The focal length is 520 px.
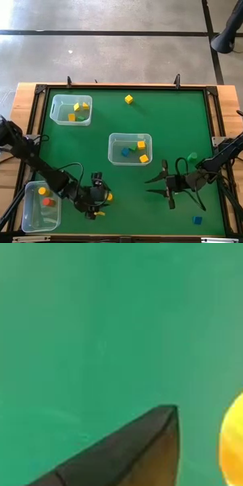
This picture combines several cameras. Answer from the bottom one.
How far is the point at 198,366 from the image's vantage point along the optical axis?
6.86 inches

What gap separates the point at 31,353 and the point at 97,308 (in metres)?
0.027

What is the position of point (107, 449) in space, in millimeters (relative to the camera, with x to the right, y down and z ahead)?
(-2, 13, 86)

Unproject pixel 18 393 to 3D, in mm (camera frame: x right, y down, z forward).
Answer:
(-32, 9, 189)

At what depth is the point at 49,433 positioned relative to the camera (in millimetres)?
179

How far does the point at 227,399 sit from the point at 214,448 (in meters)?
0.016

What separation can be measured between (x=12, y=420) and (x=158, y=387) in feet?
0.158

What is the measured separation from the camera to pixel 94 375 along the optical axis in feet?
0.603

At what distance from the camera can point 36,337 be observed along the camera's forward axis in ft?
0.647

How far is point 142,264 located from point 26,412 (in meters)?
0.066

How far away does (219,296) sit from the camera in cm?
18.4

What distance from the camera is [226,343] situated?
0.175 metres

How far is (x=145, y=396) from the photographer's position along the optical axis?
0.175m

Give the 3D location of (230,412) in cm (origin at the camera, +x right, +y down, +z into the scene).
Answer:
(2.1, 0.9, 9.9)

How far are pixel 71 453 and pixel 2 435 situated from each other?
25 millimetres

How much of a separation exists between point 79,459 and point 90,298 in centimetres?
12.1

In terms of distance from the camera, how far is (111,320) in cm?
19.2

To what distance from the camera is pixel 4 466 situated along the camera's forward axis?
0.178 meters
